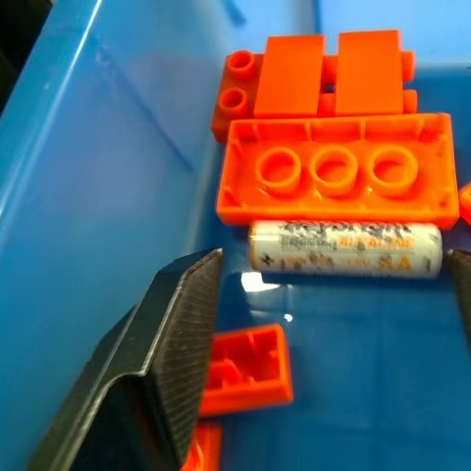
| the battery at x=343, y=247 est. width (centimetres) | 1.4 |
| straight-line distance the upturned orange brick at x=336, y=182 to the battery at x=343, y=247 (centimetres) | 2.0 |
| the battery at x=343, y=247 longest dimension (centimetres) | 5.2 |
